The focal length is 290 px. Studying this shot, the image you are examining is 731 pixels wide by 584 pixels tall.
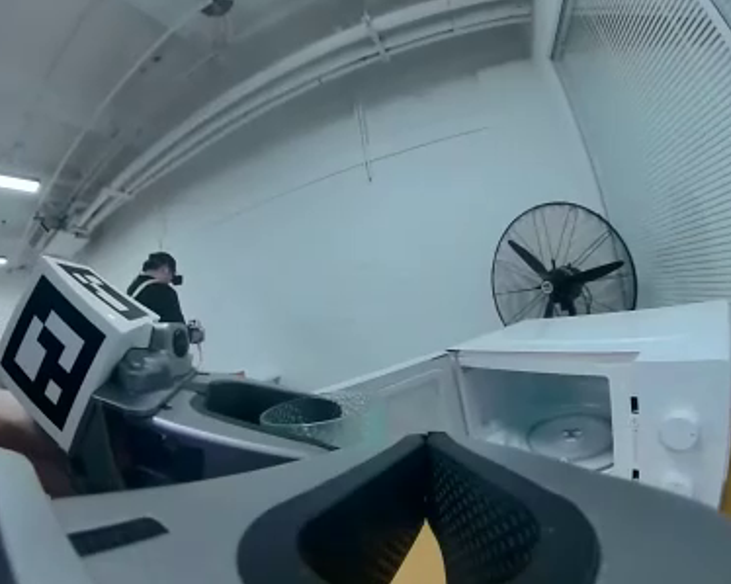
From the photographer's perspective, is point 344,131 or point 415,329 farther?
point 344,131

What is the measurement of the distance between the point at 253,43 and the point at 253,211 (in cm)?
130.8

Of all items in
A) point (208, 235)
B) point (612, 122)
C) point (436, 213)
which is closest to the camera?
point (612, 122)

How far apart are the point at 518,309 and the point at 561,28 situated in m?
1.532

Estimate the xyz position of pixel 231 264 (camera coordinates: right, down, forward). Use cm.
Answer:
(-112.2, -22.3, 244.4)

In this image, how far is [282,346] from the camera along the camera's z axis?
7.326 feet

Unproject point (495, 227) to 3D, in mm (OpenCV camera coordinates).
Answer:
(760, -388, 1611)

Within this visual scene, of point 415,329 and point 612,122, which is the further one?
point 415,329

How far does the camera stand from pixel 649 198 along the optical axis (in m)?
0.774

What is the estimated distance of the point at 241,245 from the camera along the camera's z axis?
2.400 m

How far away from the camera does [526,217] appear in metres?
1.239

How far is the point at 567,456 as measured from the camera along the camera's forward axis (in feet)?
1.257

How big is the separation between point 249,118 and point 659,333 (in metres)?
2.529

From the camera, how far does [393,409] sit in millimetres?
474

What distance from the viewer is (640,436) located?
0.212 metres

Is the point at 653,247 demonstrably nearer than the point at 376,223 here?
Yes

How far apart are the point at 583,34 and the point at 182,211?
132.19 inches

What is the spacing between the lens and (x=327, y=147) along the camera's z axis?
2093mm

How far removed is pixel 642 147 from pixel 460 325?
130.6 cm

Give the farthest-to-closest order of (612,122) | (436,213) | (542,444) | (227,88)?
(227,88)
(436,213)
(612,122)
(542,444)

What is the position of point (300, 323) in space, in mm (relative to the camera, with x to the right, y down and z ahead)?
(-477, 225, 2165)

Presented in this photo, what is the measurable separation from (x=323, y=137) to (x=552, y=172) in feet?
5.351

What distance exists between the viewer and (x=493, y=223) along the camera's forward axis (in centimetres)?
161.7
